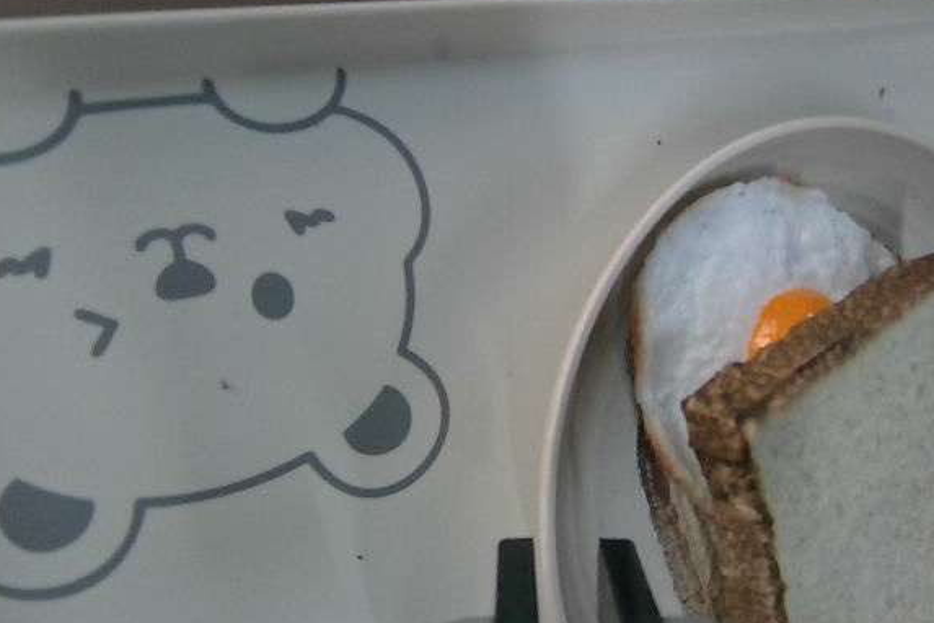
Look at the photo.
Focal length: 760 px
The bread @ (853, 527) is on the left or the right of the end effector?
right

Relative to the gripper, where exactly is the plate @ (921, 204): left/right, above/below, ahead/behind?
right: 0.120 metres, up: 0.084 metres and forward: 0.094 metres

Please report the left/right offset of the fried egg @ (758, 256) from the gripper.
right: 0.051 metres

I need the approach-axis distance from the fingertips to the fried egg @ (758, 256).
0.042 metres

by how far is the bread @ (853, 527) above or below the gripper axis in the wrist cam image
up: 0.005 metres

State the up/down offset of the fried egg @ (758, 256) from the gripper's pointing line in the gripper frame.
up: 0.069 metres

